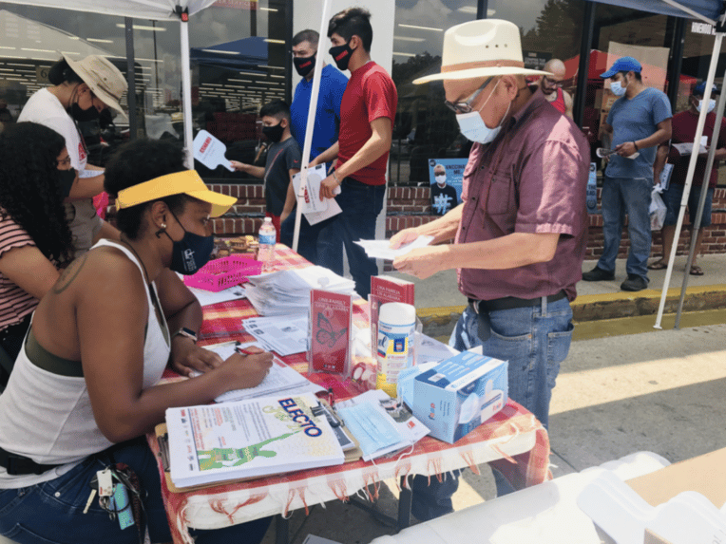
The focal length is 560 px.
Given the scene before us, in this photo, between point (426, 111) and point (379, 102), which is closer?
point (379, 102)

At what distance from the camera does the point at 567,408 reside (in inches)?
140

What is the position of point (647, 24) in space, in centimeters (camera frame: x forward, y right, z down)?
(683, 346, -301)

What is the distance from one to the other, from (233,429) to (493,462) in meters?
0.77

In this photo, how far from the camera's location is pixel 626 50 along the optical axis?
268 inches

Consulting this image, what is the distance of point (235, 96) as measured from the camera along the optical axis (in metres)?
5.44

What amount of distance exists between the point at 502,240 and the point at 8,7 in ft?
16.3

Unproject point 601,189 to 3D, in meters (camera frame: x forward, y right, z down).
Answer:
(6.41, 2.72, -0.94)

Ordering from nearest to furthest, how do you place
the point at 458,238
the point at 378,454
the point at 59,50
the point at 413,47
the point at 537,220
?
1. the point at 378,454
2. the point at 537,220
3. the point at 458,238
4. the point at 59,50
5. the point at 413,47

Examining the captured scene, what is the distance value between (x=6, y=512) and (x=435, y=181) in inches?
207

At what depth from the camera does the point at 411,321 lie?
4.91ft

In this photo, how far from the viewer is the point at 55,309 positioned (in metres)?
1.47

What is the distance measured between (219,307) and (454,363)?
1.21 m

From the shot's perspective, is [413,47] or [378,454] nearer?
[378,454]

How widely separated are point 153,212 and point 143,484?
29.9 inches

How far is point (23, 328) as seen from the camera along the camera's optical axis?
2.28 metres

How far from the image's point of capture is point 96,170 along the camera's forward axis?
140 inches

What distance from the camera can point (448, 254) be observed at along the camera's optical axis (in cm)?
179

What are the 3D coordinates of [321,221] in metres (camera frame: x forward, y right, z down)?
(3.87, -0.28, -0.35)

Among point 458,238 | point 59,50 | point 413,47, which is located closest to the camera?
point 458,238

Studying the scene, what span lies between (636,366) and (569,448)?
4.81 feet

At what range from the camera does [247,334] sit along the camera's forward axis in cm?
204
